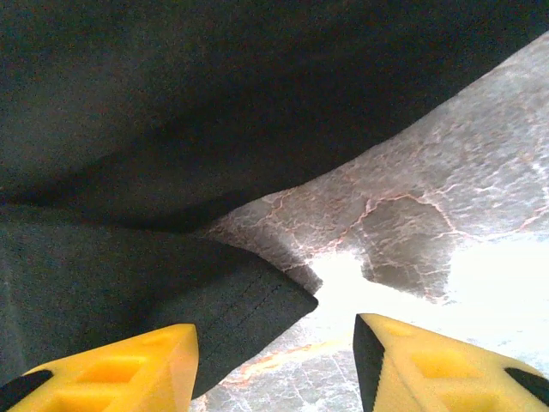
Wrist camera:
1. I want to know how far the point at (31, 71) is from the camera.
Its depth is about 109 millimeters.
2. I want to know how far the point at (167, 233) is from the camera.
Its depth is about 112 millimeters.
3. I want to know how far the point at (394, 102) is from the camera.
Its depth is about 88 millimeters.
